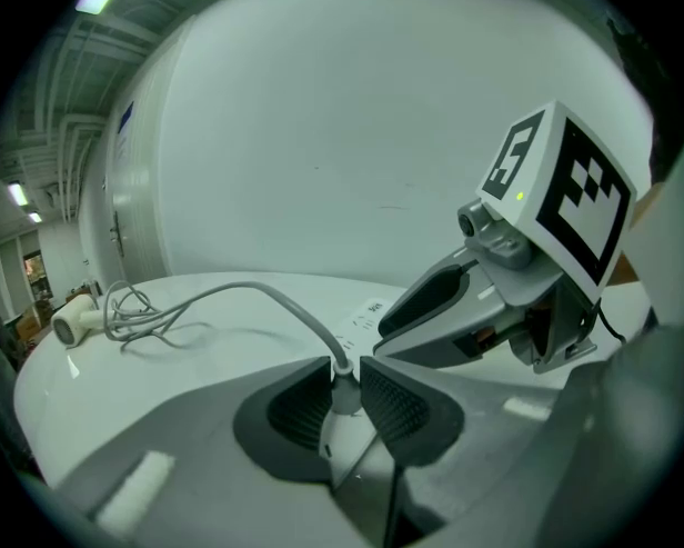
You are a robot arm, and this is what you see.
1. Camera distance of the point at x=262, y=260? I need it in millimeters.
The estimated depth of the point at x=262, y=260 from the camera is 433 mm.
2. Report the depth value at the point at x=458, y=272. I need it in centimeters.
The distance between the lens and the point at x=458, y=272 is 12.0 cm.
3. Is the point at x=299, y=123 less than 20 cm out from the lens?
No.
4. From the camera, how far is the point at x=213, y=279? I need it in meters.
The distance between the lens and the point at x=213, y=279 is 0.387 m.
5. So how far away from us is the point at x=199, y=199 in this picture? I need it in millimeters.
In this image, the depth of the point at x=199, y=199 is roughly 402 mm.
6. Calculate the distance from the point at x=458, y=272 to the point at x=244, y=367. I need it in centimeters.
From the point at x=458, y=272 to the point at x=244, y=367 it is 22.7 cm.
